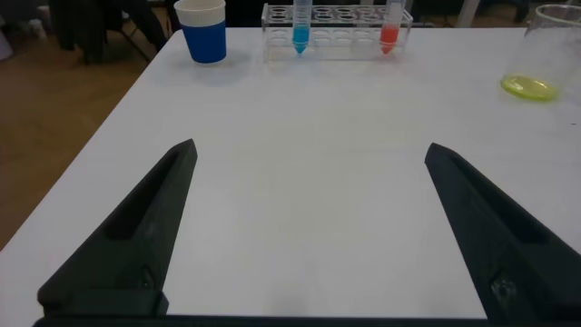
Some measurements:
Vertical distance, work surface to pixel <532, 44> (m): 0.07
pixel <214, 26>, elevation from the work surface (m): 0.06
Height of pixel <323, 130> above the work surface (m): 0.00
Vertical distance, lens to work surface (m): 0.22
